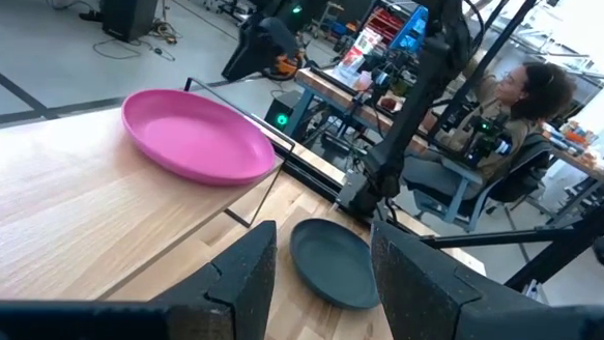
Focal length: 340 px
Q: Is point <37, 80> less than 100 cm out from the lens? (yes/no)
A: No
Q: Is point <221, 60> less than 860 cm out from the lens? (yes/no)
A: Yes
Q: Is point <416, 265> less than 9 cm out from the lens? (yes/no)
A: Yes
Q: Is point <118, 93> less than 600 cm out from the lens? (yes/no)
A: Yes
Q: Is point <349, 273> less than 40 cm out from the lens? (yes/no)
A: No
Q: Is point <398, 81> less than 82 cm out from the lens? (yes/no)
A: No
